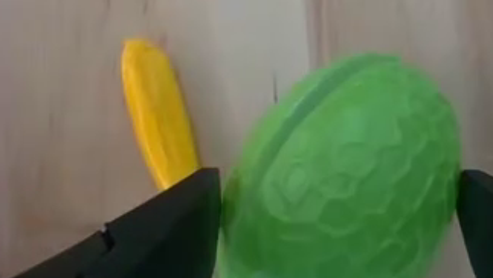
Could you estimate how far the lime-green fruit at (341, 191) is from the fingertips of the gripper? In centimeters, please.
1.1

